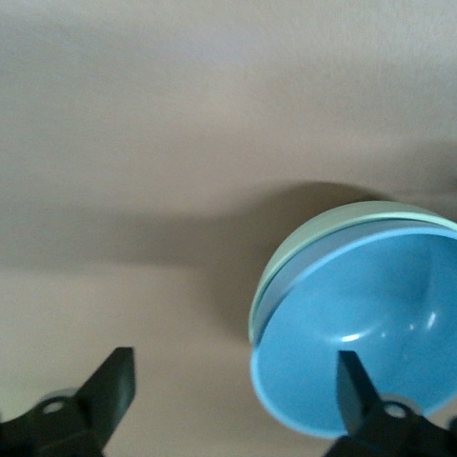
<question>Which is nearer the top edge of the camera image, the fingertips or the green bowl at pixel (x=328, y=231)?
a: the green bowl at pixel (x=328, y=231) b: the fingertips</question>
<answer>a</answer>
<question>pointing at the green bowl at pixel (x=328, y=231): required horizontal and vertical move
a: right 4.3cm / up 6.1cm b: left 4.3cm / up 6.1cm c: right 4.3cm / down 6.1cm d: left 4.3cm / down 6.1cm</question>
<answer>a</answer>
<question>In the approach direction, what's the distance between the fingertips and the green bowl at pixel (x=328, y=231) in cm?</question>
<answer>1.7cm</answer>
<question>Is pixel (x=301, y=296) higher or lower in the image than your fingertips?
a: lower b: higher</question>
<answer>b</answer>
